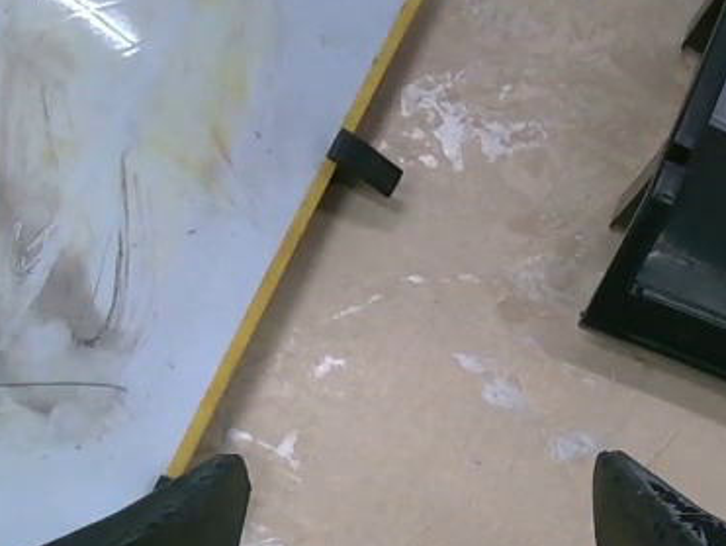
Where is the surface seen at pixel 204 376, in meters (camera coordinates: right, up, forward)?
(-0.059, -0.040, 0.295)

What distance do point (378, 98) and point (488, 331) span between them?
11.4 centimetres

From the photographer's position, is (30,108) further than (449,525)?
No

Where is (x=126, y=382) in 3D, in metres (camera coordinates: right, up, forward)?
(-0.084, -0.040, 0.283)

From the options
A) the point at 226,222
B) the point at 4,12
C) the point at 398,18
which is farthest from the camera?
the point at 398,18

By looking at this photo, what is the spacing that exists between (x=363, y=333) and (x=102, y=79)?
0.135 meters

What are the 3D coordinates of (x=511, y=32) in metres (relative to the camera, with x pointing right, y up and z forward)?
(0.068, 0.108, 0.348)

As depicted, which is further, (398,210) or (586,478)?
(398,210)

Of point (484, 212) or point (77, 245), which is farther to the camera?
point (484, 212)

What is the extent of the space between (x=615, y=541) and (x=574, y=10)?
285 millimetres

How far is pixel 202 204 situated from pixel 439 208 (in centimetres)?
10.0

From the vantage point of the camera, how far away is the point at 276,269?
12.06 inches

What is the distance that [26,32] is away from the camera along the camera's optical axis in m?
0.267

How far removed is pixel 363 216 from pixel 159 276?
3.61 inches

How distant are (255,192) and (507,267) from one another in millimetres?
109

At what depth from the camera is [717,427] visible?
0.301m

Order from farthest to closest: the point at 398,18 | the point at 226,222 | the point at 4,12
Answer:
the point at 398,18
the point at 226,222
the point at 4,12

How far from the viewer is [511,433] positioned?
12.18 inches

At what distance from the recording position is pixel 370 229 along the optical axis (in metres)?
0.334

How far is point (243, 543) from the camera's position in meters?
0.310

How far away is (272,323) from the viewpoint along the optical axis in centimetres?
32.9

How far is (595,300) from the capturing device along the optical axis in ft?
0.919

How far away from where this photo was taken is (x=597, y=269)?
0.321 m
